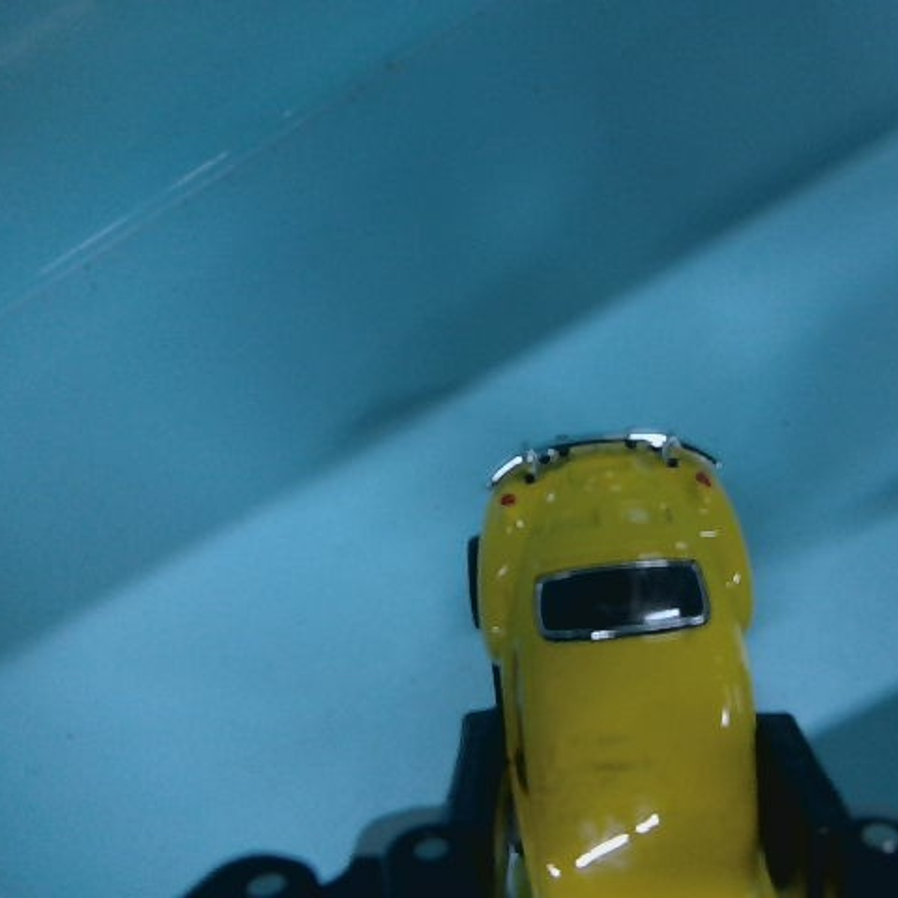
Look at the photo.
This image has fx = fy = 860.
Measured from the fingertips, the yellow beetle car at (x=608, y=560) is 1.8 in away.
